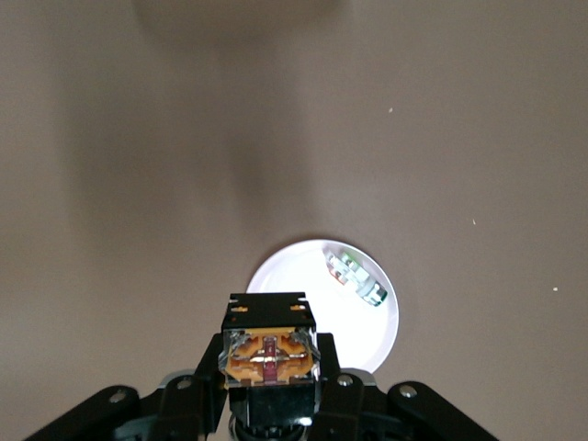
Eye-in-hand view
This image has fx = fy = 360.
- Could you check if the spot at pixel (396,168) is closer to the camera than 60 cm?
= yes
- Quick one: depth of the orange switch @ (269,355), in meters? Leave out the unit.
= 0.129
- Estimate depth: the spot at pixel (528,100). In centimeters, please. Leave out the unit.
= 41.0
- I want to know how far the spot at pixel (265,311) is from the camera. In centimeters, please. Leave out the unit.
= 13.7
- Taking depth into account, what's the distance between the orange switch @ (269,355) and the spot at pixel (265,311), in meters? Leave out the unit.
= 0.016
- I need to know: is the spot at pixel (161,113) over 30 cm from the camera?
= yes
